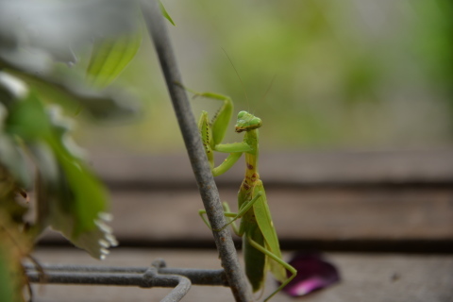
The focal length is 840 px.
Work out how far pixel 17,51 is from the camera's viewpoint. About 0.226 m
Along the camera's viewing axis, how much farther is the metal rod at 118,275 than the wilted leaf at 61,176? About 0.072 m
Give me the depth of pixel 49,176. About 0.225 m
